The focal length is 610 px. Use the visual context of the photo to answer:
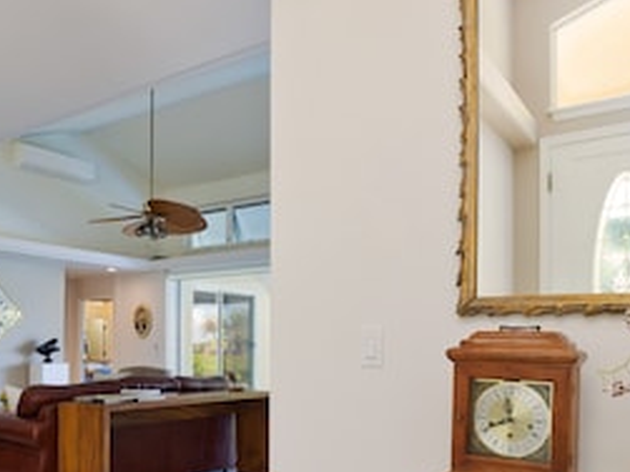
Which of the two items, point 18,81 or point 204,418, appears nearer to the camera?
point 18,81

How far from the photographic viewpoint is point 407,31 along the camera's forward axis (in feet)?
6.27

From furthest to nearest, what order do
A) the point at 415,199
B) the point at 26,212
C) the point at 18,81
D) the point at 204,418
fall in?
the point at 26,212 > the point at 204,418 > the point at 18,81 > the point at 415,199

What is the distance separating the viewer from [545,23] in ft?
5.70

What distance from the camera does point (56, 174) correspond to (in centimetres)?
863

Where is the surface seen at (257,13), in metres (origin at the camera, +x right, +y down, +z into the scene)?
(-0.25, -0.85, 2.65)

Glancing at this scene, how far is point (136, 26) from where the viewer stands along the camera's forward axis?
8.89 feet

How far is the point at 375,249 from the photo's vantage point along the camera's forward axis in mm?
1838

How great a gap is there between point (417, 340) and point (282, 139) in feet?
2.66

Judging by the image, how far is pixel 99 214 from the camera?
9.23 m

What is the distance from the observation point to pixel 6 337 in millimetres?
8404

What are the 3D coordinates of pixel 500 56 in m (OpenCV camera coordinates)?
(0.48, -0.45, 1.76)

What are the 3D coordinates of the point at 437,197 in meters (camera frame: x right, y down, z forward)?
(0.33, -0.09, 1.77)

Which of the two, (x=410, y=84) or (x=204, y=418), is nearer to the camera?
(x=410, y=84)

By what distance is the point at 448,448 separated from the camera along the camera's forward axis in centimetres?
160

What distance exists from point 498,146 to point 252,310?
8198 millimetres

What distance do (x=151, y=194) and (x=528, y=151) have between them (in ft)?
26.1

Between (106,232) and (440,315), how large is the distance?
8.13 metres

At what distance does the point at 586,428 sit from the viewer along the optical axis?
145 cm

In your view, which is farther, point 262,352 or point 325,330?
point 262,352

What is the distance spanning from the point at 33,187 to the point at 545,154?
8255 millimetres

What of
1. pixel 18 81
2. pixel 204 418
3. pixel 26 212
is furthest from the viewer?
pixel 26 212

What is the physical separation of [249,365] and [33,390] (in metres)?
5.60
